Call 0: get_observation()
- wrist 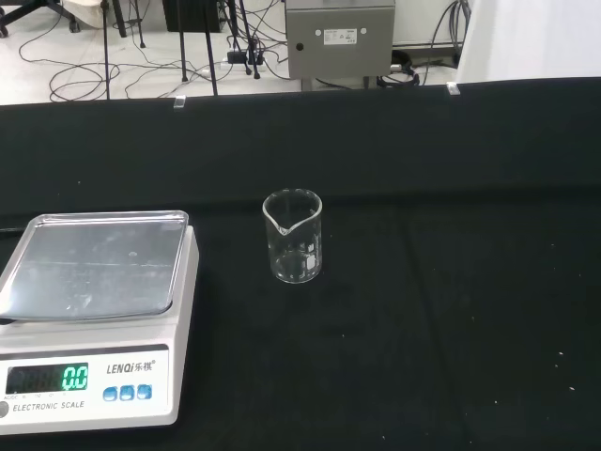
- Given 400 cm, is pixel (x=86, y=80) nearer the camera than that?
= Yes
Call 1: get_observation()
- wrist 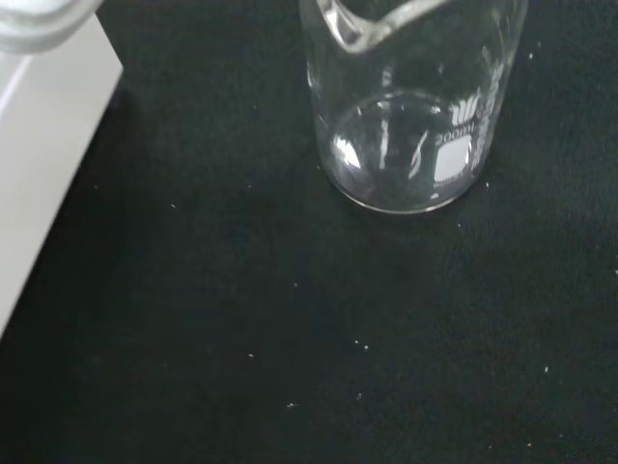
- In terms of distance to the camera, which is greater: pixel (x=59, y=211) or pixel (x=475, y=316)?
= pixel (x=59, y=211)
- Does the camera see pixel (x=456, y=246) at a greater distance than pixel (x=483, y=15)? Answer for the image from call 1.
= Yes
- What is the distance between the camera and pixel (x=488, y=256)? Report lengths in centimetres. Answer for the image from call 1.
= 20.5
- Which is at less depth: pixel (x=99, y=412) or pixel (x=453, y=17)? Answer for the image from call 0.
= pixel (x=99, y=412)
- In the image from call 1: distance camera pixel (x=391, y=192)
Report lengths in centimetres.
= 20.5
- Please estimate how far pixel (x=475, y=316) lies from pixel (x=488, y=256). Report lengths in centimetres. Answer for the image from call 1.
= 2.3
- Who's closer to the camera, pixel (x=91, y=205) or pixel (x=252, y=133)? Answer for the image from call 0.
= pixel (x=91, y=205)
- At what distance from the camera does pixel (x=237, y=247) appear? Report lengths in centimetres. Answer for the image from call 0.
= 74.2
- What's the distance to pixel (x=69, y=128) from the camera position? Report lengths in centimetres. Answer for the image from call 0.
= 97.5
